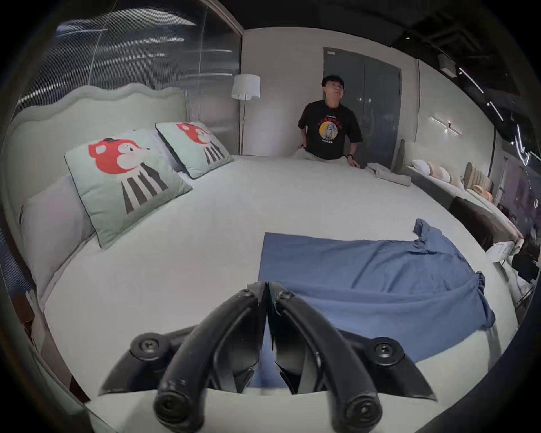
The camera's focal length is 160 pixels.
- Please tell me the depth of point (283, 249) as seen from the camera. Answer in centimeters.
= 33.3
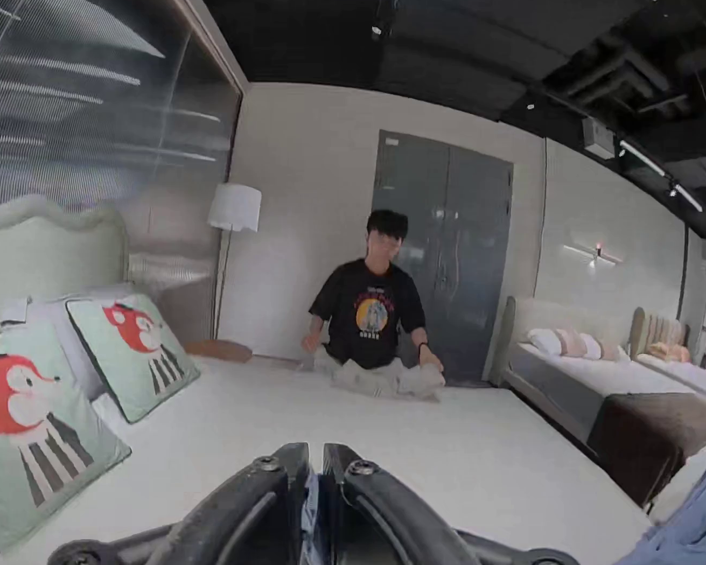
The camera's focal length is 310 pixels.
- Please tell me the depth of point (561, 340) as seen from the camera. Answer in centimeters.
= 246.8
